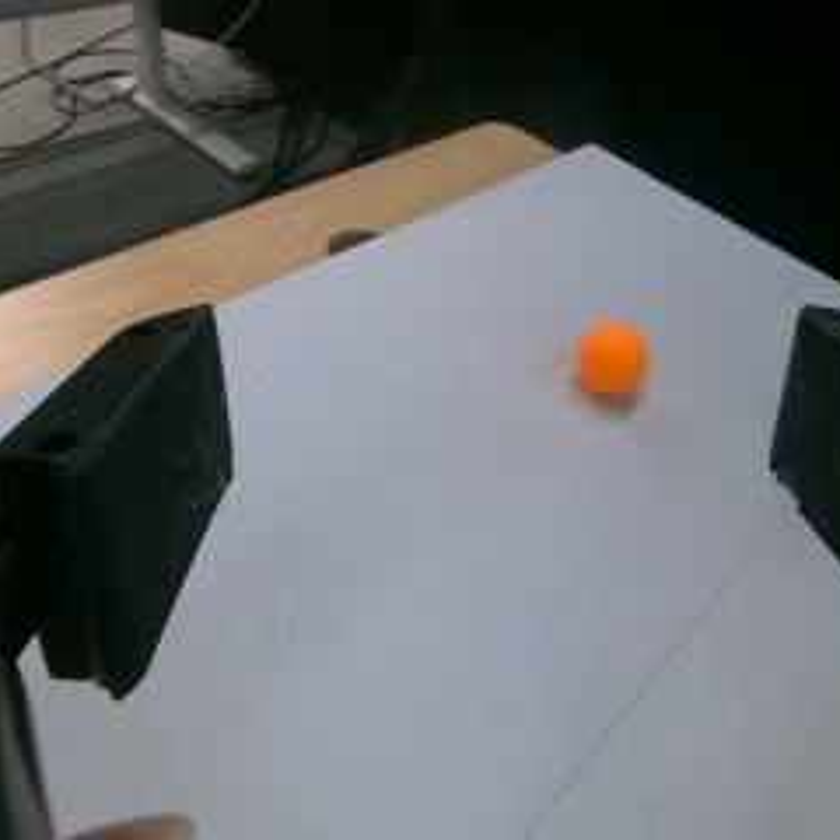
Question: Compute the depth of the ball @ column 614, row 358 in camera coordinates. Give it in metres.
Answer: 0.410 metres

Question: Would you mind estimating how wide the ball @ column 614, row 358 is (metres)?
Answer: 0.040 metres

